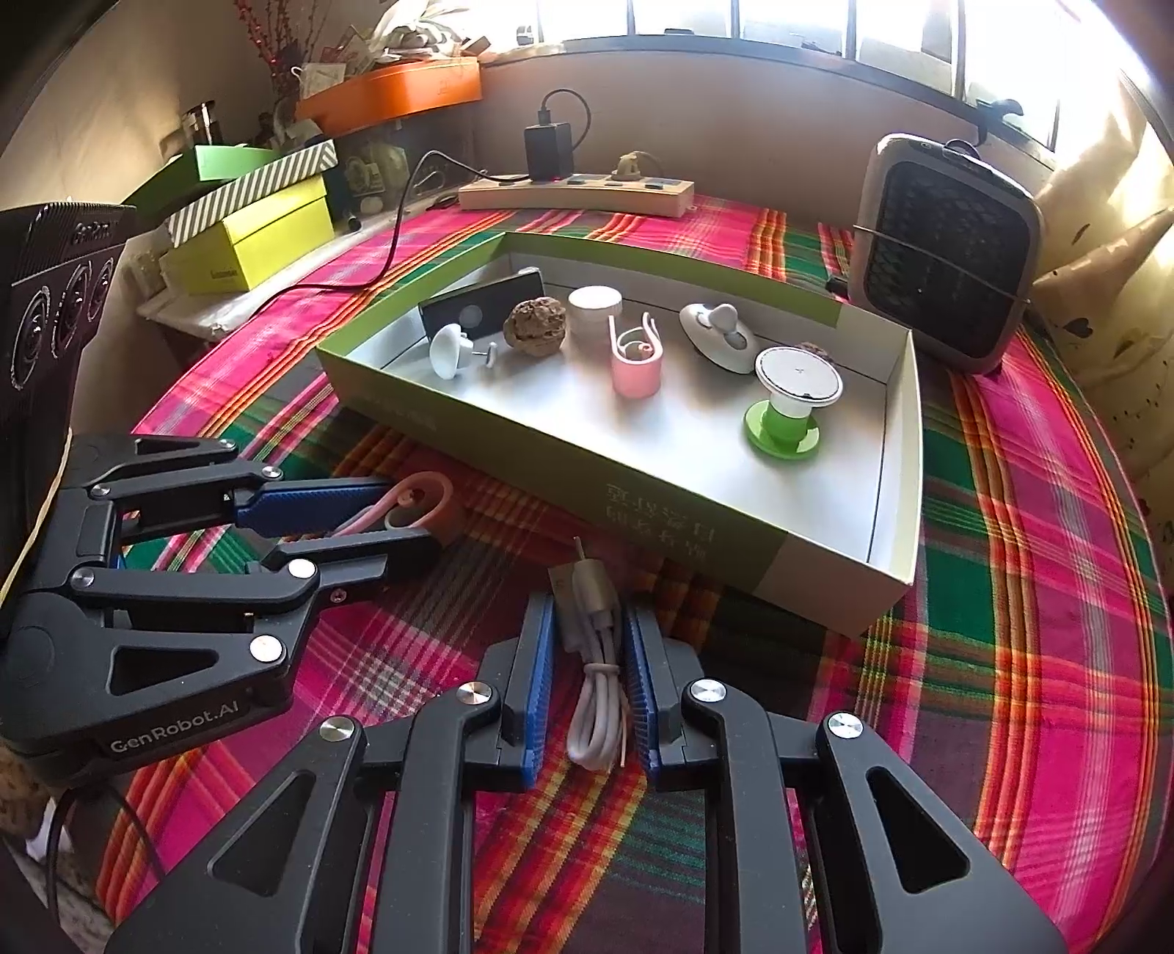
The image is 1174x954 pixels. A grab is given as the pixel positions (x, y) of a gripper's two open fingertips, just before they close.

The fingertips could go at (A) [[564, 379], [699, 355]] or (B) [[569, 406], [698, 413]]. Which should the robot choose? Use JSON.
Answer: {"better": "A", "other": "slips"}

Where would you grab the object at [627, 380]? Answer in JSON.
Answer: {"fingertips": [[586, 366], [682, 364]]}

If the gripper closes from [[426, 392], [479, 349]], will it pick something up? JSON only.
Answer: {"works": true}

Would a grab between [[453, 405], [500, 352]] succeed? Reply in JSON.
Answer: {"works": false, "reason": "slips"}

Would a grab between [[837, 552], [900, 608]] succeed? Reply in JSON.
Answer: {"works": true}

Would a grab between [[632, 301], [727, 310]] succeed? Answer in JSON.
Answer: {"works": false, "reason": "finger_hits_object"}

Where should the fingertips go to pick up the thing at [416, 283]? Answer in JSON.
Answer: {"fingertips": [[834, 529], [917, 583]]}

